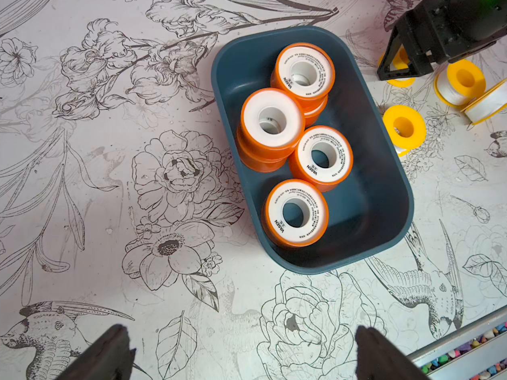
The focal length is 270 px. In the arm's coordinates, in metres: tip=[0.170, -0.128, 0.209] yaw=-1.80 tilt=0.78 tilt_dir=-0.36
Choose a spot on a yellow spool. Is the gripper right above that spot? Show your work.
Yellow spool: pixel (398, 58)
Spot straight below the gripper: (221, 299)
Gap right in the image ≈ 0.219 m
Gap up in the image ≈ 0.270 m
Image right, in the arm's axes = (cos(yaw), sin(yaw)) = (cos(-1.80), sin(-1.80)) = (-0.227, -0.974)
Image up, in the arm's axes = (-sin(yaw), cos(yaw)) = (0.974, -0.227)
Move = gap right × image right + gap up × image up = 0.219 × (-0.227, -0.974) + 0.270 × (0.974, -0.227) = (0.213, -0.275) m
New position = tip + move = (0.170, -0.128) + (0.213, -0.275) = (0.383, -0.403) m
Length of the move = √(0.213² + (-0.275)²) = 0.348 m
Lined up (within 0.02 m)? 0.348 ≥ 0.02, so no
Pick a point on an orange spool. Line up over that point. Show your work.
Orange spool: pixel (304, 72)
Spot straight below the gripper: (221, 299)
Gap right in the image ≈ 0.094 m
Gap up in the image ≈ 0.242 m
Image right, in the arm's axes = (cos(yaw), sin(yaw)) = (cos(-1.80), sin(-1.80)) = (-0.227, -0.974)
Image up, in the arm's axes = (-sin(yaw), cos(yaw)) = (0.974, -0.227)
Move = gap right × image right + gap up × image up = 0.094 × (-0.227, -0.974) + 0.242 × (0.974, -0.227) = (0.214, -0.146) m
New position = tip + move = (0.170, -0.128) + (0.214, -0.146) = (0.384, -0.274) m
Length of the move = √(0.214² + (-0.146)²) = 0.259 m
Already lined up (within 0.02 m)? 0.259 ≥ 0.02, so no
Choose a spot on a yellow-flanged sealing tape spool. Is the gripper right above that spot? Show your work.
Yellow-flanged sealing tape spool: pixel (403, 122)
Spot straight below the gripper: (221, 299)
Gap right in the image ≈ 0.228 m
Gap up in the image ≈ 0.197 m
Image right, in the arm's axes = (cos(yaw), sin(yaw)) = (cos(-1.80), sin(-1.80)) = (-0.227, -0.974)
Image up, in the arm's axes = (-sin(yaw), cos(yaw)) = (0.974, -0.227)
Move = gap right × image right + gap up × image up = 0.228 × (-0.227, -0.974) + 0.197 × (0.974, -0.227) = (0.140, -0.267) m
New position = tip + move = (0.170, -0.128) + (0.140, -0.267) = (0.310, -0.395) m
Length of the move = √(0.140² + (-0.267)²) = 0.301 m
Lined up (within 0.02 m)? 0.301 ≥ 0.02, so no
